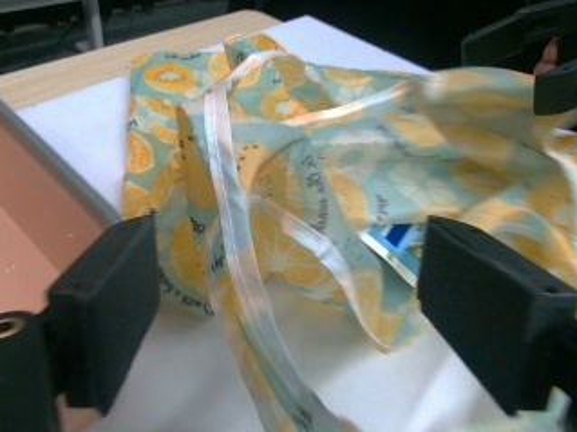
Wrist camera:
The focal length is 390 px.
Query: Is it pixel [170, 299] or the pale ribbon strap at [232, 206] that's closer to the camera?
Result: The pale ribbon strap at [232, 206].
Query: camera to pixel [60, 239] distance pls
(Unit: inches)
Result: Approx. 7.2 inches.
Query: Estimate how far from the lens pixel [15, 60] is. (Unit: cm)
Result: Approx. 154.8 centimetres.
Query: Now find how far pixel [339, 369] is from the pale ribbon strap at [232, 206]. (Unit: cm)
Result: Approx. 13.9 centimetres.
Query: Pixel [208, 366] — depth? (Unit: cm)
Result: Approx. 19.5 centimetres.
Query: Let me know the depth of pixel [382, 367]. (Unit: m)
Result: Approx. 0.214 metres.
